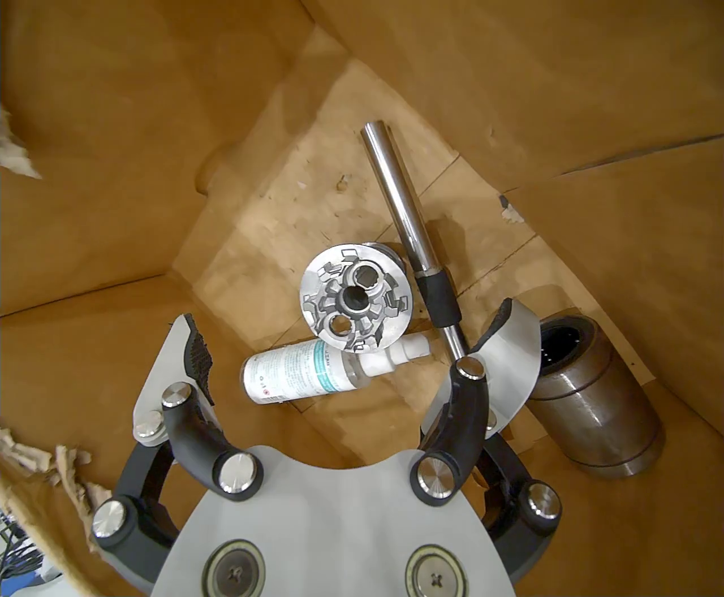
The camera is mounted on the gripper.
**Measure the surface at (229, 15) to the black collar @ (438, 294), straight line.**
approx 16.7 centimeters

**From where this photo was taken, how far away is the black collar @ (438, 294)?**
It's about 15.2 centimeters away.

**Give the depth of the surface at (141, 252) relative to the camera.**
Approximately 19.6 centimeters.

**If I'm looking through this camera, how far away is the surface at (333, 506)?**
It's 5.4 centimeters away.

